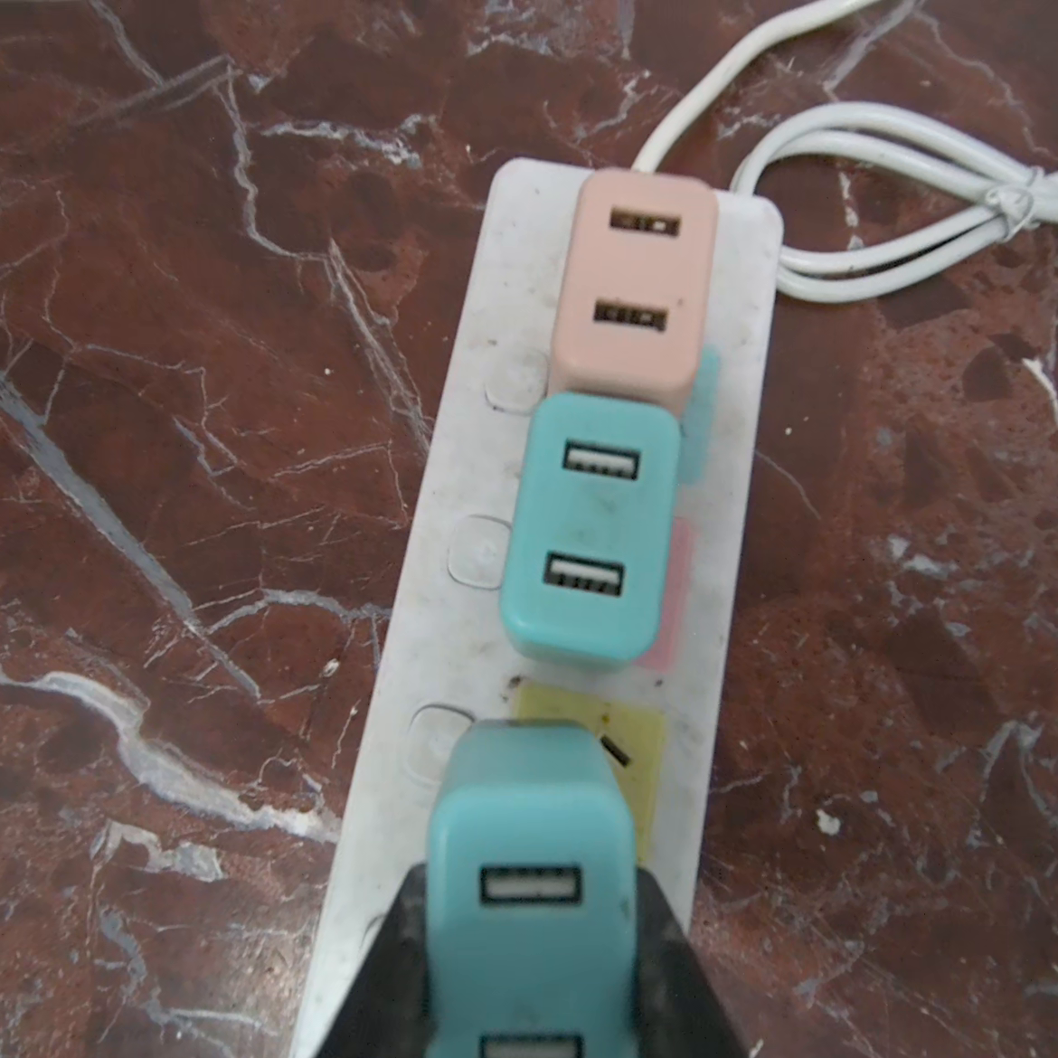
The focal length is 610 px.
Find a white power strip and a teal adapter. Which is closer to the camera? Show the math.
White power strip: pixel (450, 675), depth ~ 14.0 cm
Teal adapter: pixel (529, 868), depth ~ 7.5 cm
Depths: 7.5 < 14.0
Answer: teal adapter
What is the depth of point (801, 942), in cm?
15.5
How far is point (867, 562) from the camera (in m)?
0.172
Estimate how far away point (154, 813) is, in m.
0.167
